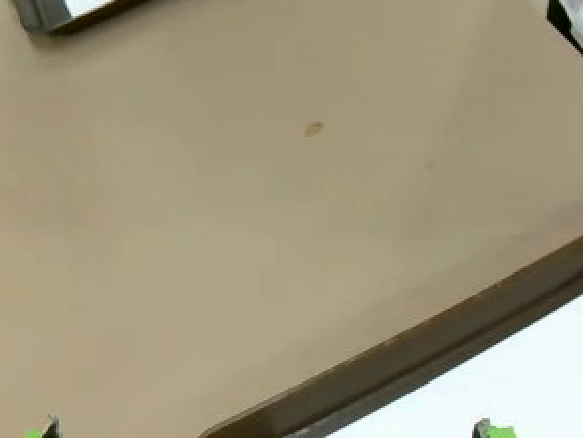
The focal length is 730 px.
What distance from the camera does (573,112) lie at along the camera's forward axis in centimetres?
56.2

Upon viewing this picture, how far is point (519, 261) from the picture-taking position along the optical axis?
0.501m

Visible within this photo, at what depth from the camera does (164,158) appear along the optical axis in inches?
22.96

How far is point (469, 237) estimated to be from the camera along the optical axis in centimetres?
51.6

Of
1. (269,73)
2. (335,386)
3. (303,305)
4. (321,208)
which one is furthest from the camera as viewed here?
(269,73)

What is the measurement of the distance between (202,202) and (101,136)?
0.393 feet

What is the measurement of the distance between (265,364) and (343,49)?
0.946 feet

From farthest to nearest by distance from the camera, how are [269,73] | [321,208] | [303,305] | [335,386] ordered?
[269,73]
[321,208]
[303,305]
[335,386]

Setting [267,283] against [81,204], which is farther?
[81,204]

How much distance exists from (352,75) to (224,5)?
6.10 inches

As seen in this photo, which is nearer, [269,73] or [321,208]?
[321,208]

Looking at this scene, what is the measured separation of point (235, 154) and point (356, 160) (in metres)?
0.096

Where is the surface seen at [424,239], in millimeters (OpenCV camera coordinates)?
(96, 15, 519)

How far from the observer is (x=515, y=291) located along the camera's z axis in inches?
18.46

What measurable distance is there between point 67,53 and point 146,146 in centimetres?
15.5

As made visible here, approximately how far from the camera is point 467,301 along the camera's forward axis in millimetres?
461

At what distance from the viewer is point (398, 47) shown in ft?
2.027

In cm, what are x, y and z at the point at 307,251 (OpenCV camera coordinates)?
(1.2, 2.3, 52.5)

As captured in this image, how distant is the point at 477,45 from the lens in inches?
23.96

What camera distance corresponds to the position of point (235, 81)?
617 mm

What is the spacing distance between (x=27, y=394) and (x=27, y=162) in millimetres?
210

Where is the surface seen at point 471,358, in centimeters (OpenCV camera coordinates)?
(11.8, 9.1, 46.3)

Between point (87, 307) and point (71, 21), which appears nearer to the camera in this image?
point (87, 307)
